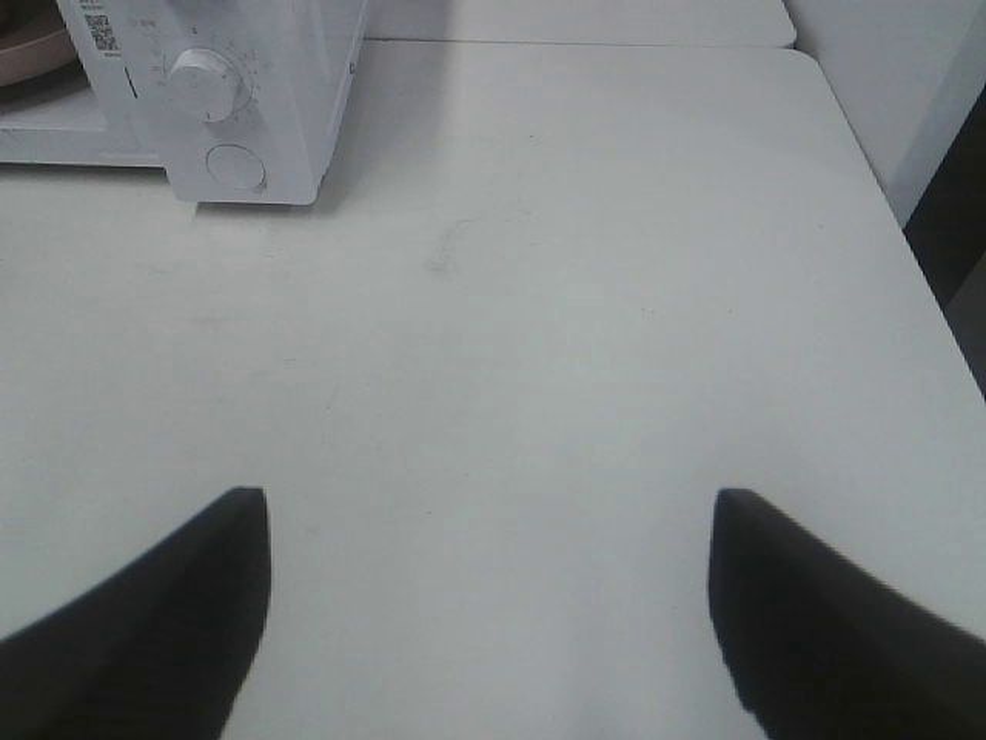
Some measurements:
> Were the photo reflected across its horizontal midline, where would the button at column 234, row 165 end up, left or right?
left
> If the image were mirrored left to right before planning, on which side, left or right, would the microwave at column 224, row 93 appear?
right
